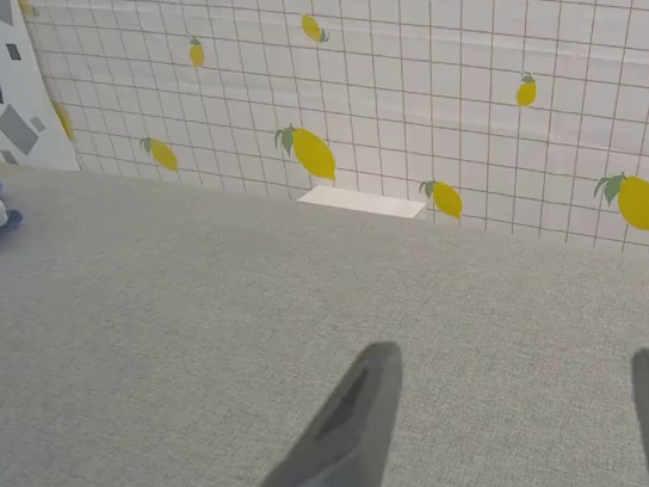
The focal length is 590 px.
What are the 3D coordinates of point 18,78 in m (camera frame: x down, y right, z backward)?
(-0.319, -0.582, -1.392)

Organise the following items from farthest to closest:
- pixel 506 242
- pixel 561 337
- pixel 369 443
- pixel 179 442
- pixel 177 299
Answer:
pixel 506 242 → pixel 177 299 → pixel 561 337 → pixel 179 442 → pixel 369 443

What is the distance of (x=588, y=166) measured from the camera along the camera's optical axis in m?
0.88

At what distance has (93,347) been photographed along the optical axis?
38.5 centimetres

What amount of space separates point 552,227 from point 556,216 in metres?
0.02

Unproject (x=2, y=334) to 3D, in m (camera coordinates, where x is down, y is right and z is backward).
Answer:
(0.057, -0.186, -0.409)

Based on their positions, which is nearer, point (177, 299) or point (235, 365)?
point (235, 365)

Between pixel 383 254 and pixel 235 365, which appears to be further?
pixel 383 254

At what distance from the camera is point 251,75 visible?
1.11m

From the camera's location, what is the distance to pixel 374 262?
1.458 feet

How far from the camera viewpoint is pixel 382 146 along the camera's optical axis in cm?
104.9

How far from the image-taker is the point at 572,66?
0.83 metres

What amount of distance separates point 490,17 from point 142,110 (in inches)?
27.83

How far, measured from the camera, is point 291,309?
0.39m

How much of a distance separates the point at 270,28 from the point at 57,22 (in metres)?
0.44

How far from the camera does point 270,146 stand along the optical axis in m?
1.17

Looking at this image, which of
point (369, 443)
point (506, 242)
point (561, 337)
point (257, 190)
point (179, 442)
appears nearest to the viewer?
point (369, 443)

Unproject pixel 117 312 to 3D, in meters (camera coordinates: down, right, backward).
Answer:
(0.045, -0.125, -0.414)

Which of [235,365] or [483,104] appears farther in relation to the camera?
[483,104]

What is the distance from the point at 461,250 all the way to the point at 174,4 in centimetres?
85.0

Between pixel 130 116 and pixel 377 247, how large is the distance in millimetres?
949

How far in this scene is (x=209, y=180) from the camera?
1.28m

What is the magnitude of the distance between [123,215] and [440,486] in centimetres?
38.7
